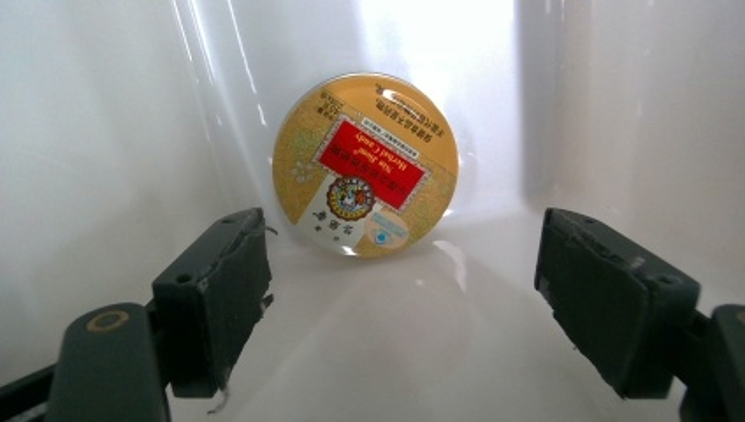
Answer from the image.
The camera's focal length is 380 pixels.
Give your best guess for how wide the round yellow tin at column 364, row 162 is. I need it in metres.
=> About 0.068 metres.
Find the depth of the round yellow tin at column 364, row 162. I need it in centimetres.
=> About 14.0 centimetres.
